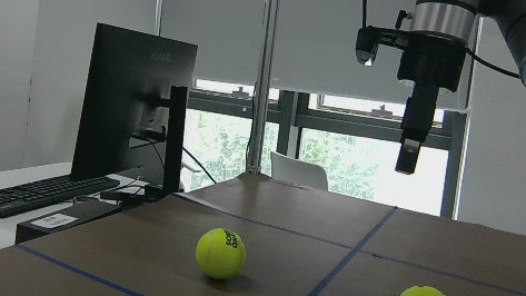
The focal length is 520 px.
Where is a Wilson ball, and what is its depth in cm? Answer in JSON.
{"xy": [219, 246], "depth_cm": 69.6}
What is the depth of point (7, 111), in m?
2.341
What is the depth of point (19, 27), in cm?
231.3
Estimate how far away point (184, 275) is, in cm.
71.3
